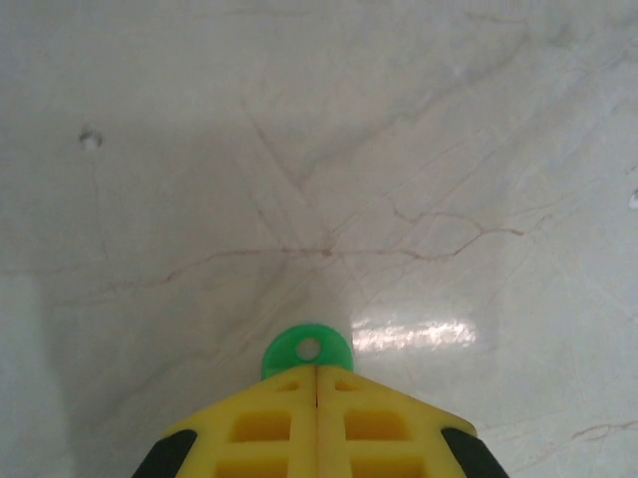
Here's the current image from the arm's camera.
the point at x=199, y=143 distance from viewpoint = 3.2 inches
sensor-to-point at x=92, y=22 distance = 2.9 inches
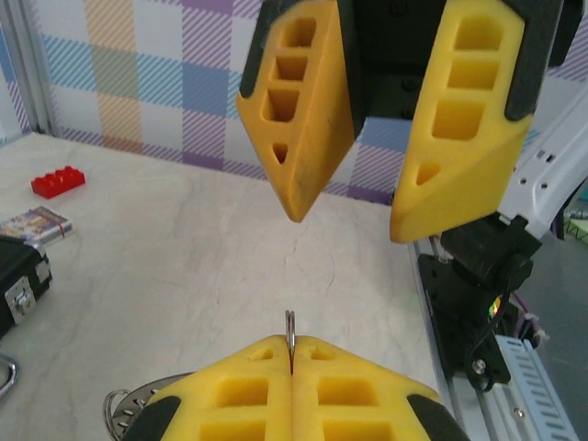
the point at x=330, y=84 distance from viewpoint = 4.3 inches
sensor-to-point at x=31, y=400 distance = 11.6 inches
